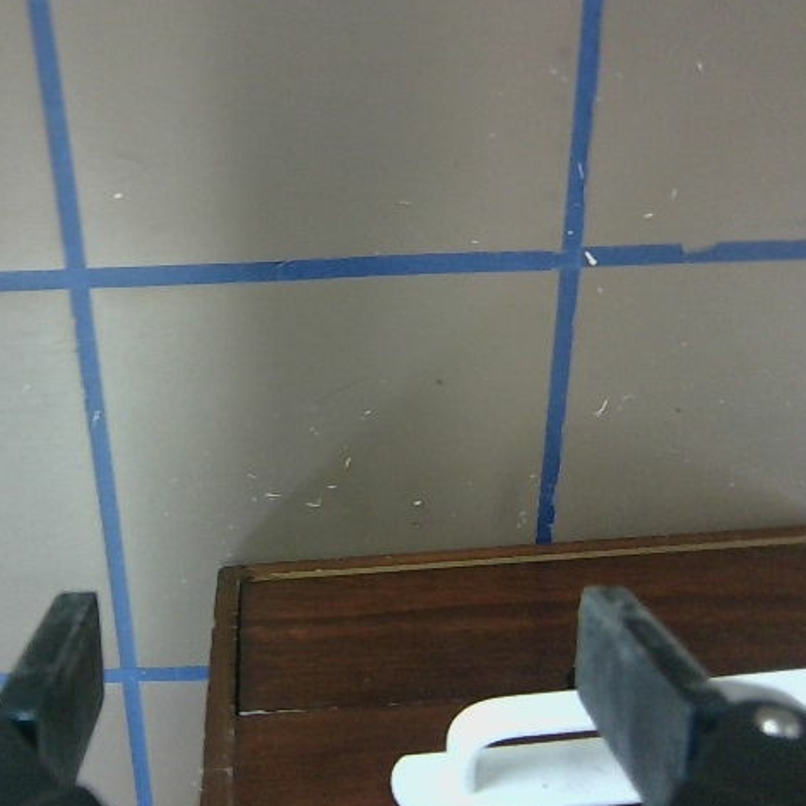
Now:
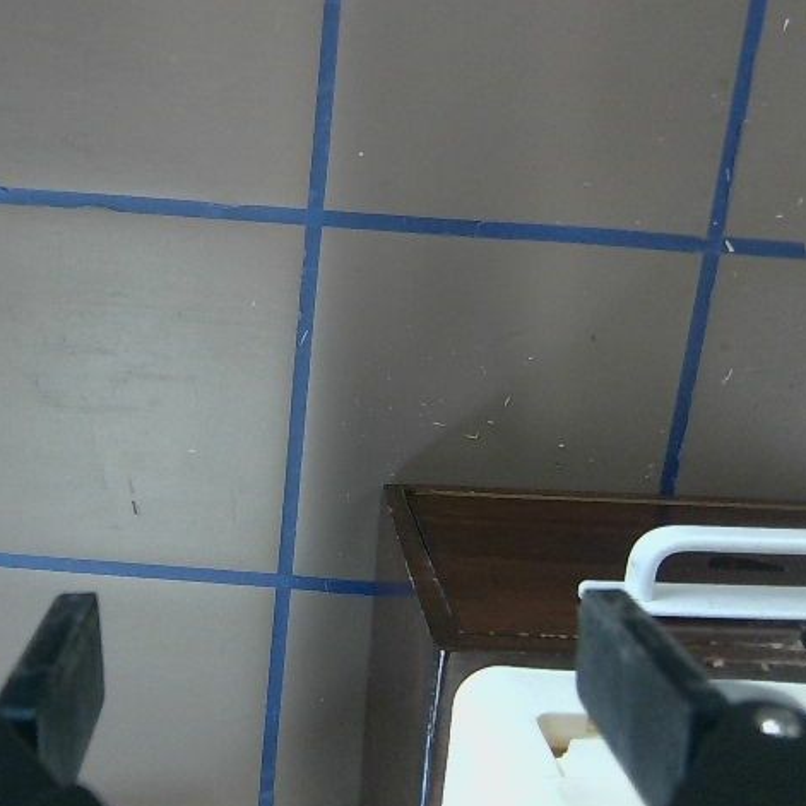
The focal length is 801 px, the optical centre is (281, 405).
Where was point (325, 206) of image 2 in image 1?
[88, 263]
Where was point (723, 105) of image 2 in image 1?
[569, 82]
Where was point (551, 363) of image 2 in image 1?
[392, 415]
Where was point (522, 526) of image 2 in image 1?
[359, 630]
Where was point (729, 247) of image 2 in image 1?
[591, 258]
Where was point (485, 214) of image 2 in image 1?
[286, 252]
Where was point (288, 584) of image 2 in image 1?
[135, 677]
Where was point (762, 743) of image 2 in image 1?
on the gripper
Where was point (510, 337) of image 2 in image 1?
[340, 392]
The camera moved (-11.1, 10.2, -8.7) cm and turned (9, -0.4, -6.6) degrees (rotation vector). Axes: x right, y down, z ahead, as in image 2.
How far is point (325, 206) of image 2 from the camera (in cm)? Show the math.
In image 1: (88, 263)
Lens distortion: small
Without the rotation = (88, 263) rotated by (-9, 0.4, 6.6) degrees = (107, 370)
Disparity in x = 107 - 325 = -218 px
Pixels from centre = 107 - 281 = -174 px
Depth = (focal length * move right - pixels from centre * move ahead) / disparity = (801 * (-11.1) - (-174) * (-8.7)) / (-218) = (-8891.1 - 1513.8) / (-218) = -10404.9 / (-218) = 47.7 cm
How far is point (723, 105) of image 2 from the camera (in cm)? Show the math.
In image 1: (569, 82)
Lens distortion: small
Without the rotation = (569, 82) rotated by (-9, 0.4, 6.6) degrees = (589, 253)
Disparity in y = 253 - 105 = 148 px
Pixels from centre = 253 - 405 = -152 px
Depth = (focal length * move down - pixels from centre * move ahead) / disparity = (801 * 10.2 - (-152) * (-8.7)) / 148 = (8170.2 - 1322.4) / 148 = 6847.8 / 148 = 46.3 cm
